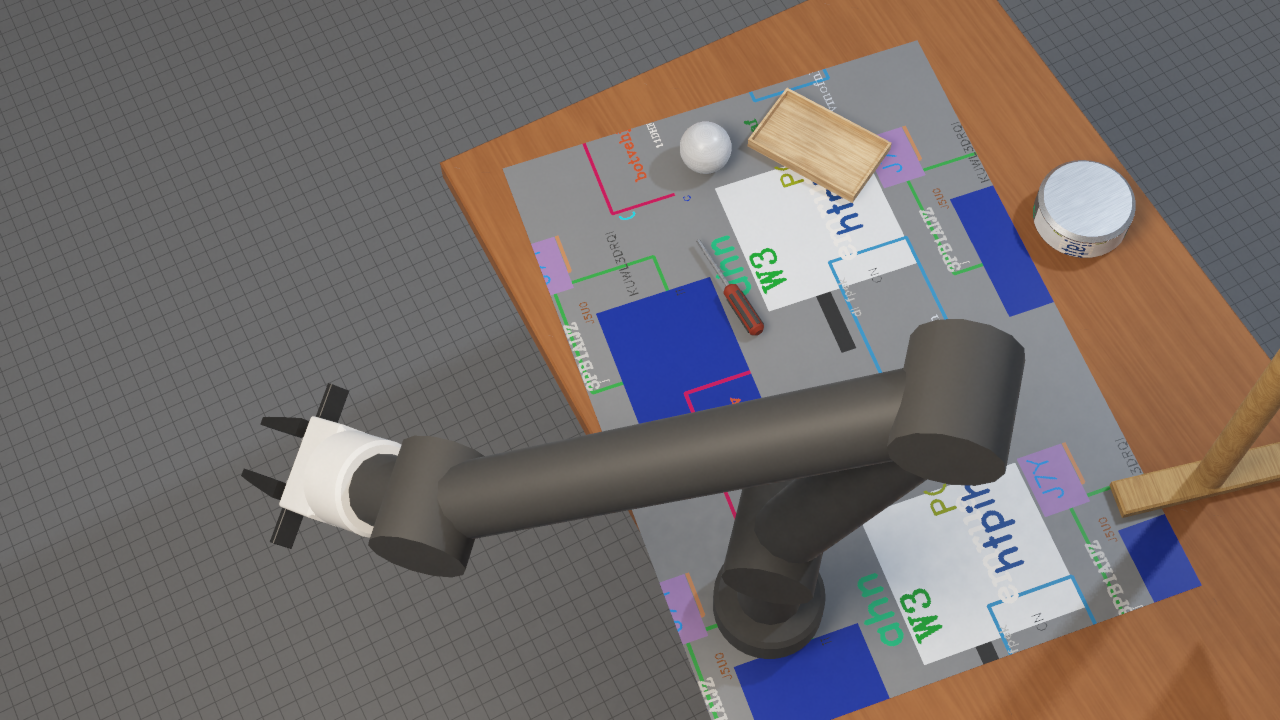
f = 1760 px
Q1. Of pixel x=484, y=566 and the screwdriver at x=737, y=300, which lies nearer to the camera?
A1. the screwdriver at x=737, y=300

Q2. How far does the camera sit from the can at x=1084, y=208? A rough figure will do.
A2. 5 ft

Q3. Tell me how far into the scene the ball at x=705, y=147 sits, measured from the camera. A rough figure will do.
A3. 5 ft

Q4. Where along the depth axis is the tray at x=819, y=145, counting from the camera? A rough figure will do.
A4. 5 ft

Q5. Range to pixel x=819, y=167? A rough figure will do.
A5. 5 ft

